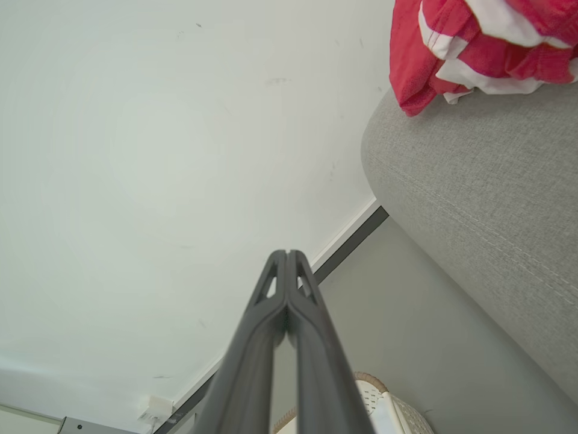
1. From the camera, how far is the surface at (233,37)? Reply in plain English.
The distance from the camera to the surface at (233,37) comes out to 55.2cm.
2. What distance separates the grey sofa seen at (538,211) from the surface at (536,298)? Reply in plain English.
The Euclidean distance from the grey sofa seen at (538,211) to the surface at (536,298) measures 5.4cm.
3. how much further back is the surface at (79,234) compared to the grey sofa seen at (538,211)
Reply in plain English.
The distance from the camera to the surface at (79,234) exceeds that to the grey sofa seen at (538,211) by 49.3cm.
4. Is the surface at (527,73) at a shallower depth than the surface at (522,378)? (Y/N)
Y
5. Is the surface at (356,297) more than 50cm from where the picture was taken? (Y/N)
Y
6. In this photo, does the surface at (371,149) lie less than 77cm from the point the shot was taken from? (Y/N)
Y
